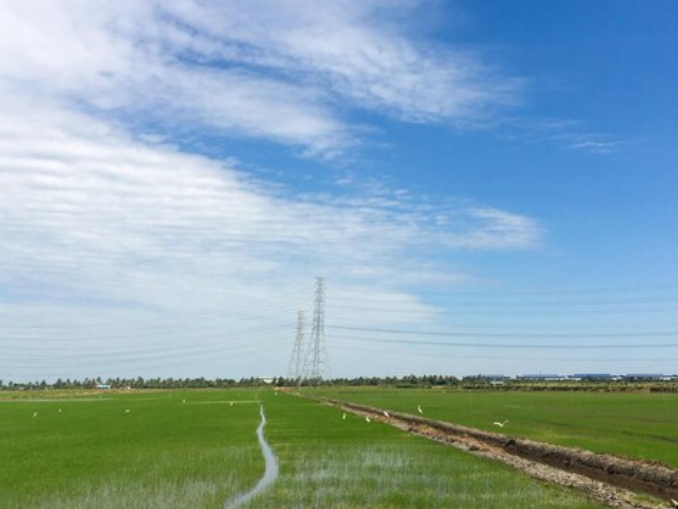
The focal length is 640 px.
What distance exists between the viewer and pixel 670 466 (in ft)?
65.5

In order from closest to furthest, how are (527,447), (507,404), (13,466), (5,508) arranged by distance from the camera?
(5,508) < (13,466) < (527,447) < (507,404)

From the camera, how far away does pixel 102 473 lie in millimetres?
21012

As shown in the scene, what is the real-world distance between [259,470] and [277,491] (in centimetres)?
401

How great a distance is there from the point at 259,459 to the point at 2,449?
486 inches

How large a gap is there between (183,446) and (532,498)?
57.5 ft

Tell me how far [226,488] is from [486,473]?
329 inches

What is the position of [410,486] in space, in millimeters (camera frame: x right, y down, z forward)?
(2052, 6630, 18568)

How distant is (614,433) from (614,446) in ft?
21.5

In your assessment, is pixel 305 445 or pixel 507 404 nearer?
pixel 305 445

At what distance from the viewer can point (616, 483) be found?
1983cm

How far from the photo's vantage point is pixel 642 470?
20029 millimetres

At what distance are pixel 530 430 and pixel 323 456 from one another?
45.5 feet

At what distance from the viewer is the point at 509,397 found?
7798 centimetres

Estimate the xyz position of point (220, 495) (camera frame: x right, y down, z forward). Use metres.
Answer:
(-3.08, 6.31, 17.34)

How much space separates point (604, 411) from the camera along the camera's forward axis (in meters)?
47.7

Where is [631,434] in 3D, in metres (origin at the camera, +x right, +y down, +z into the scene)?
(14.21, 8.78, 30.85)

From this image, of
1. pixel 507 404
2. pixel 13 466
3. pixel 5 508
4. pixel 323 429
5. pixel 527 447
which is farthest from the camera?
pixel 507 404

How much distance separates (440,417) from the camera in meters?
45.7

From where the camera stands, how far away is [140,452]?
27.1 m

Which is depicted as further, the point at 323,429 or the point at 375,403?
the point at 375,403

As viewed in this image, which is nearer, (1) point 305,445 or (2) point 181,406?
(1) point 305,445

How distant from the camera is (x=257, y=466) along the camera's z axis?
22742 millimetres
